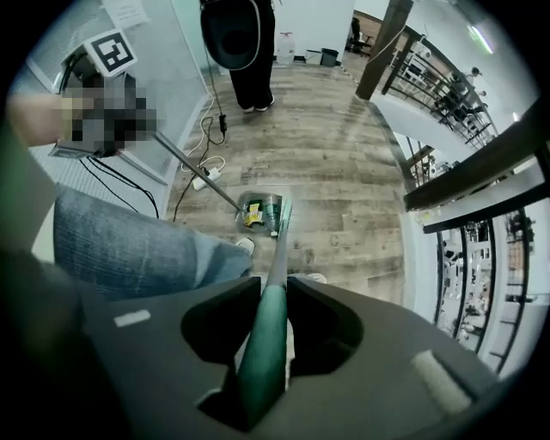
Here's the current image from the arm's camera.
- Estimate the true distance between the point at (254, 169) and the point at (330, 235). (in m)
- Taking depth into account, the point at (254, 169) and the point at (330, 235) are 0.675m apart.
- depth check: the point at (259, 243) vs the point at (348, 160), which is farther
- Of the point at (259, 243) and the point at (348, 160), the more distant from the viewpoint is the point at (348, 160).
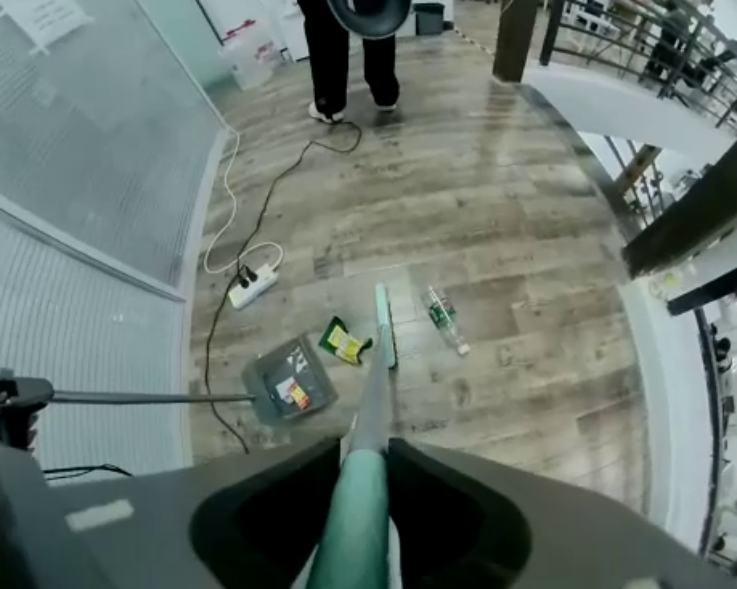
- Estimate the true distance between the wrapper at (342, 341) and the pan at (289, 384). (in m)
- Taking depth into account, the wrapper at (342, 341) and the pan at (289, 384) are 0.235m apart.
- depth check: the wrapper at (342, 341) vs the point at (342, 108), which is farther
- Of the wrapper at (342, 341) and the point at (342, 108), the more distant from the viewpoint is the point at (342, 108).
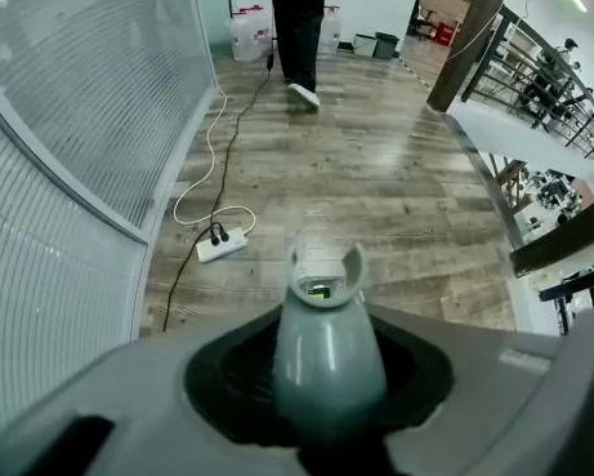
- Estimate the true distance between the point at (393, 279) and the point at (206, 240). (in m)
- Taking depth into account, the point at (393, 279) and the point at (206, 240) are 0.814m apart.
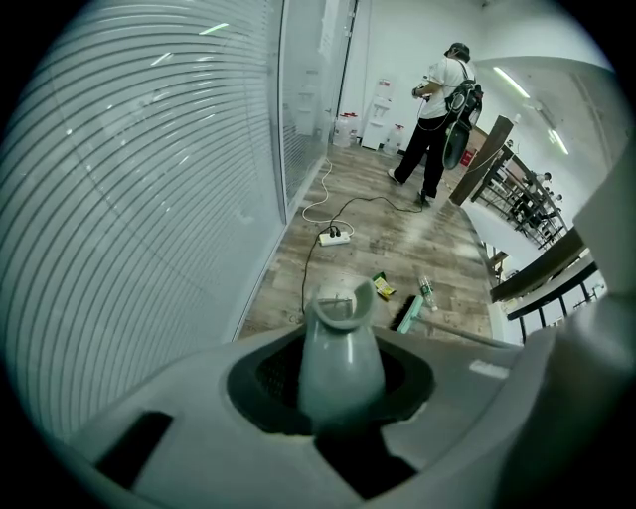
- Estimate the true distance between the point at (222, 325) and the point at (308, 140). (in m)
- Taking depth into account, the point at (222, 325) and the point at (308, 140) are 1.385m apart.
